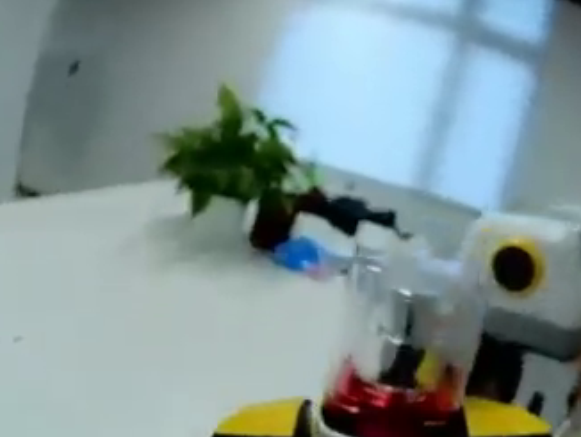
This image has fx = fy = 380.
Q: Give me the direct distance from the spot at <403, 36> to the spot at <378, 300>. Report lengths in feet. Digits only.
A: 7.7
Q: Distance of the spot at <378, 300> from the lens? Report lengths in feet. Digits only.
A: 0.3
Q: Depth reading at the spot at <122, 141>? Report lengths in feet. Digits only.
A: 8.2
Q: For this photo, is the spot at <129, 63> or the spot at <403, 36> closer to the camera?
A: spot at <403, 36>
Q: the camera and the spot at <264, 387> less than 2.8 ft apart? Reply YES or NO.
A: YES
